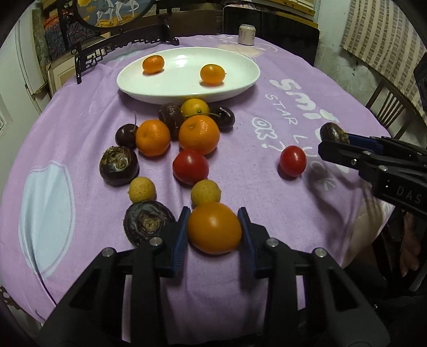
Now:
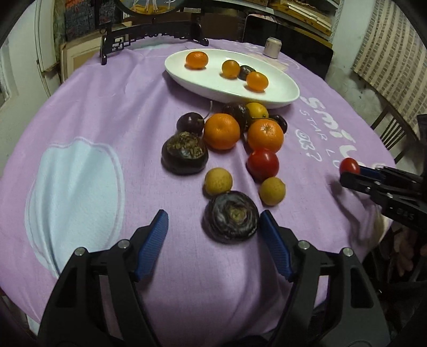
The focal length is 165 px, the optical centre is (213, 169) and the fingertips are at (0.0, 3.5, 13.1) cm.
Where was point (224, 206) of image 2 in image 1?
[138, 215]
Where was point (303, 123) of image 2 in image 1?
[266, 109]
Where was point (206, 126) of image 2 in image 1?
[136, 136]
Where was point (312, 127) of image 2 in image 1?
[279, 111]
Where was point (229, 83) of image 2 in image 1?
[182, 83]
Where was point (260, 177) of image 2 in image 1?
[188, 182]
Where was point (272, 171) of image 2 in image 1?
[199, 174]
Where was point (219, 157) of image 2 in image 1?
[153, 164]
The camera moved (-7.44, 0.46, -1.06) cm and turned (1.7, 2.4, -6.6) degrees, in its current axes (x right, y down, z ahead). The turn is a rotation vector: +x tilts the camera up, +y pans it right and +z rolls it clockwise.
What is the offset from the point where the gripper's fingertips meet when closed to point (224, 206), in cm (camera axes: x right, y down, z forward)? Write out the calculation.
In image 1: (138, 215)
Lens distortion: too large to triangulate
Depth by eye ≈ 11.3 cm
Right of the camera = (x - centre x) · depth / focal length = (224 - 213) · 11.3 / 165 = 0.8 cm
Down from the camera = (y - centre y) · depth / focal length = (206 - 169) · 11.3 / 165 = 2.5 cm
Offset = (right, down, depth) - fingertips = (0.8, 2.5, 11.3) - (0.0, 3.5, 13.1) = (0.8, -1.0, -1.8) cm
If I closed now, would that point be between the fingertips? maybe
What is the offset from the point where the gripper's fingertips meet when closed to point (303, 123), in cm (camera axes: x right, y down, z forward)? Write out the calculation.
In image 1: (266, 109)
Lens distortion: too large to triangulate
Depth by eye ≈ 24.4 cm
Right of the camera ≈ 15.4 cm
Down from the camera ≈ -7.9 cm
Offset = (right, down, depth) - fingertips = (15.4, -7.9, 24.4) - (0.0, 3.5, 13.1) = (15.4, -11.4, 11.3) cm
If I closed now, would that point be between the fingertips? no
